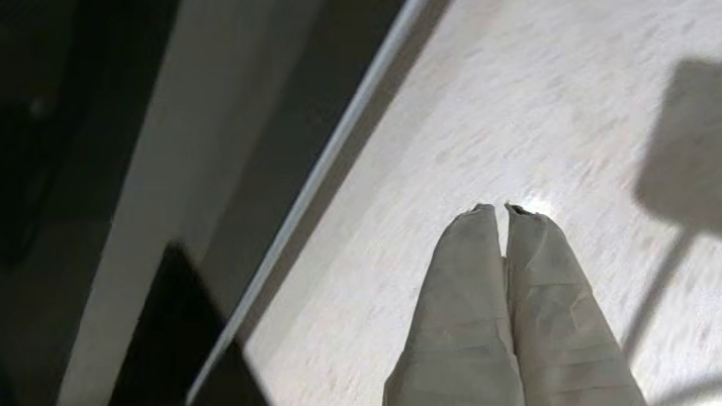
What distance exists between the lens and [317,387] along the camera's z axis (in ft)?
1.313

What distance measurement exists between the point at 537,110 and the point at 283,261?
0.660 feet

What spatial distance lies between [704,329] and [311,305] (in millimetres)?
232

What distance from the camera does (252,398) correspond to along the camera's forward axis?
1.485 ft

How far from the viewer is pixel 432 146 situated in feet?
1.047

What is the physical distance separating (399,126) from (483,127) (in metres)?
0.052

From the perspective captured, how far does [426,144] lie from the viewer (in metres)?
0.322

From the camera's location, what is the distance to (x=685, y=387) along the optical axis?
0.233 metres

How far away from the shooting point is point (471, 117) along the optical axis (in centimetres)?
30.1

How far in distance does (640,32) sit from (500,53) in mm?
64

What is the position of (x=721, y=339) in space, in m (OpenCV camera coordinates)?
(0.133, 0.050, 0.223)

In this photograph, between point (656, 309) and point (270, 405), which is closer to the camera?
point (656, 309)

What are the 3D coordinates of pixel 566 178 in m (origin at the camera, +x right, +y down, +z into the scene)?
(0.086, -0.011, 0.266)

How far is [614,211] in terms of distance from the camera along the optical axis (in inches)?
9.92

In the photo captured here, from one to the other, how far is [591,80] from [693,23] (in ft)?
0.141

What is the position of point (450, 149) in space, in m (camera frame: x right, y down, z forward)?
(0.043, -0.025, 0.312)

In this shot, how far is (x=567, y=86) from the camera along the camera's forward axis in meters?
0.264

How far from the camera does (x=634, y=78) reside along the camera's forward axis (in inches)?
9.55

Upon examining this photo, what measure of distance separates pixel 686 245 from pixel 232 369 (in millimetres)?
335

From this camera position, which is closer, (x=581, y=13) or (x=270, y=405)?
(x=581, y=13)
